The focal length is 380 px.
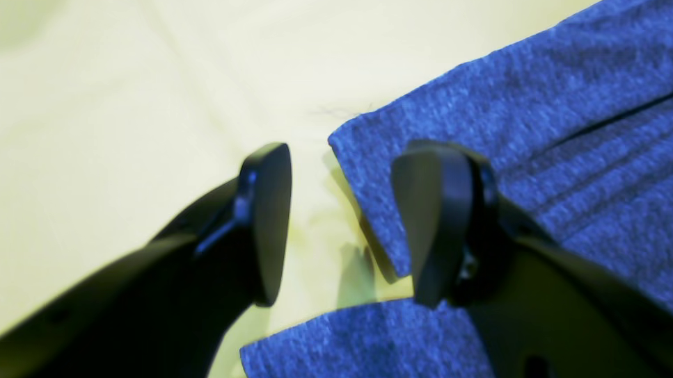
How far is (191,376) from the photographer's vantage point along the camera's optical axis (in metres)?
0.078

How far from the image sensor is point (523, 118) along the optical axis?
0.635ft

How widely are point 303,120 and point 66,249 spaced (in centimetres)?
13.1

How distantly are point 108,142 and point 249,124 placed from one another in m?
0.071

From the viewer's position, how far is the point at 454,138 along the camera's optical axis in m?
0.193

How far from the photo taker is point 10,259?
0.192 metres

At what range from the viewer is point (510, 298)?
0.248ft

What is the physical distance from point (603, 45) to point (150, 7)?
0.246 metres

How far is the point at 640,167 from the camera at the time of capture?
0.614 feet

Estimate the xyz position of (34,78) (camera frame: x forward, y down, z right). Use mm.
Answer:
(206, -57, -155)

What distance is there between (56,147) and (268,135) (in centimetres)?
10.6

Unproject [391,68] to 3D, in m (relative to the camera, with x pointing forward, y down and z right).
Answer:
(0.204, -0.065, 0.030)

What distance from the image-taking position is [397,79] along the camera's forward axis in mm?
203

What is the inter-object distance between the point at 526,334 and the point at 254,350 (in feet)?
0.455

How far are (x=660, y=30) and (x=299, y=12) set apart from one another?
20.3 cm

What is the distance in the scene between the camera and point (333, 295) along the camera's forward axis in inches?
7.32

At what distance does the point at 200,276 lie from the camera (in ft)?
0.252

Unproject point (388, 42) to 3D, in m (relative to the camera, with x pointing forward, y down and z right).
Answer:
(0.206, -0.080, 0.029)
